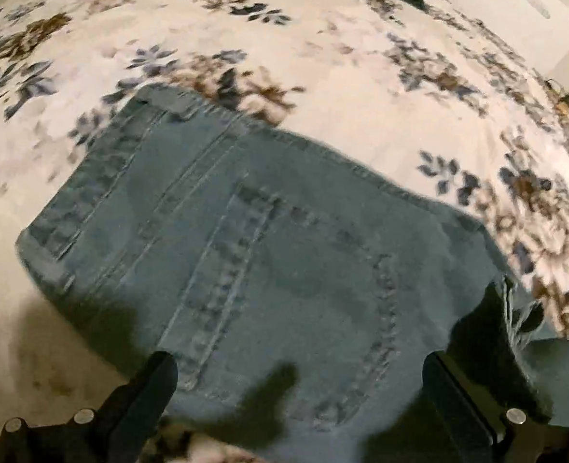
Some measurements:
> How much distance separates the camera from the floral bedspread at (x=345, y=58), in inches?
13.0 in
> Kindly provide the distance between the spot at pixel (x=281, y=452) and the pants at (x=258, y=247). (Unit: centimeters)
14.7 cm
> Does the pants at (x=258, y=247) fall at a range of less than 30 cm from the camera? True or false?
true
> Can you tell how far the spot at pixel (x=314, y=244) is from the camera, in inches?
8.6 in
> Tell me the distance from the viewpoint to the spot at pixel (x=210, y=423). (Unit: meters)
0.162 m
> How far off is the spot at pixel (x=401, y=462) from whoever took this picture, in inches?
6.5 in
